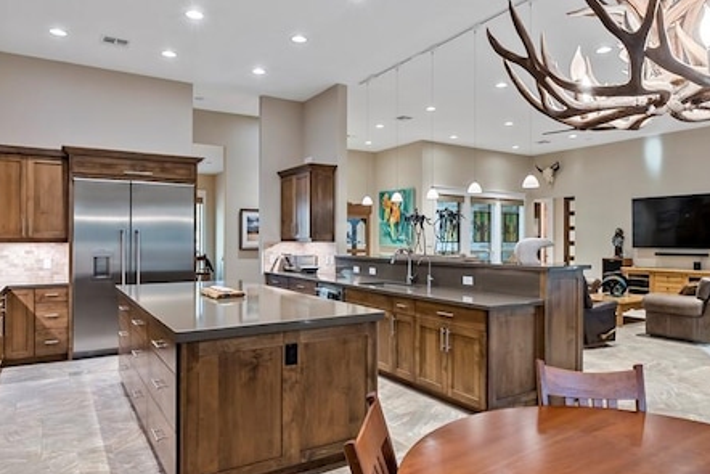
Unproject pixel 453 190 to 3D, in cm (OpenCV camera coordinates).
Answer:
(220, -103, 1103)

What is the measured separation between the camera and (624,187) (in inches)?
413

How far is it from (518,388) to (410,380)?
0.97 metres

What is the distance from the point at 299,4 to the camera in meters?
4.47

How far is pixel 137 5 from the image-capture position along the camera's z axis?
4.48 metres

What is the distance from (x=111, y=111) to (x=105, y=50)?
84 cm

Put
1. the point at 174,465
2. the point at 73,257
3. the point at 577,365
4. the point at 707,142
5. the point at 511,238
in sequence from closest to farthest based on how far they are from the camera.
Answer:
the point at 174,465, the point at 577,365, the point at 73,257, the point at 707,142, the point at 511,238

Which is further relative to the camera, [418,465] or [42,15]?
[42,15]

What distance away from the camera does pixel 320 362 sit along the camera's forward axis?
111 inches

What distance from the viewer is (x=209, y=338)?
7.98ft

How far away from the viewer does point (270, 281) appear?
7.06 meters

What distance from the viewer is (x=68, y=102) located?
5928mm

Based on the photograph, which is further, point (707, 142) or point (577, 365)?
point (707, 142)

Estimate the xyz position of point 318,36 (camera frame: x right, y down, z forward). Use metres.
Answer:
(-0.37, -2.09, 5.18)

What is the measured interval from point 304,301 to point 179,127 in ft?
13.4

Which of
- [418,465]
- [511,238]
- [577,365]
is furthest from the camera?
[511,238]

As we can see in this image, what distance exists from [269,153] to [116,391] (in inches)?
158

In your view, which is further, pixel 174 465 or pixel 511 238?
pixel 511 238

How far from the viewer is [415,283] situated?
5.34m

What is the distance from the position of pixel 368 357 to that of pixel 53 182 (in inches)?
179

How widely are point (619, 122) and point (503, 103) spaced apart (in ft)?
17.6

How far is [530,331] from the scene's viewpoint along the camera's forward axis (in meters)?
3.93

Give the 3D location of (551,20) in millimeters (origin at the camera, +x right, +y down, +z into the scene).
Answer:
(1894, -2086, 4786)
